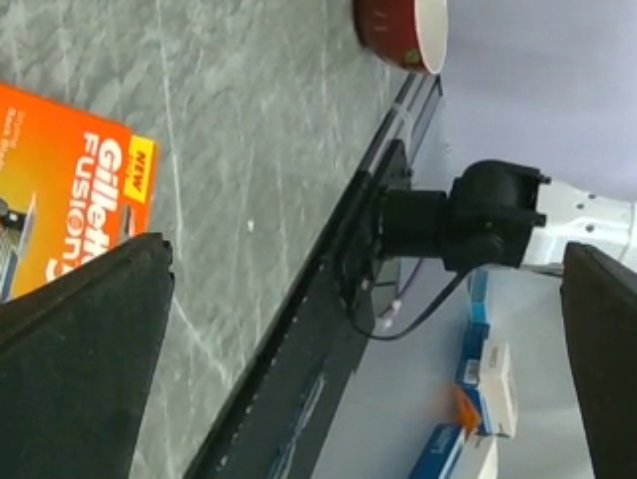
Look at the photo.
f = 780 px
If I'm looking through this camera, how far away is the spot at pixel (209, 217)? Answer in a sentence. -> I'd say 18.2 in.
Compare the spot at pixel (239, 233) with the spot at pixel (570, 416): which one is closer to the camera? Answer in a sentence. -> The closer one is the spot at pixel (239, 233).
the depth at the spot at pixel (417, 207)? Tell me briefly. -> Looks like 27.2 in.
